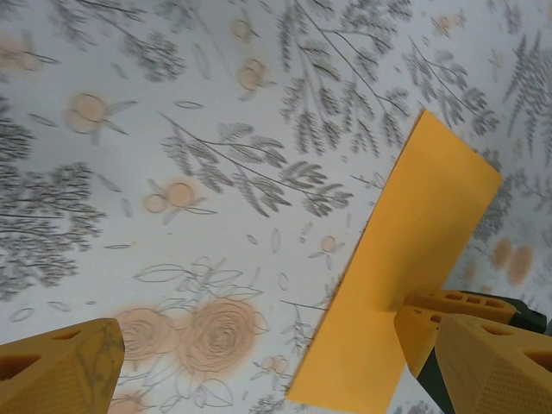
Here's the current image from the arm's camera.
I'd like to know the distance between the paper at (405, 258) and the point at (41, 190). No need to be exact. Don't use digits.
twenty-one centimetres

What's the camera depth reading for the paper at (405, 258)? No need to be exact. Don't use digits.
twenty-three centimetres

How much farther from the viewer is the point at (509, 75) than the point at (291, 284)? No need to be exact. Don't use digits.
five centimetres

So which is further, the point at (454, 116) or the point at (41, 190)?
the point at (454, 116)

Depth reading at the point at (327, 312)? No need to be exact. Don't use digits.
twenty-one centimetres

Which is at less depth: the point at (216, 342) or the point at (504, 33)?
the point at (216, 342)

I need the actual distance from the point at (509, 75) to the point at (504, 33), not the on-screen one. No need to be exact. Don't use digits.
three centimetres

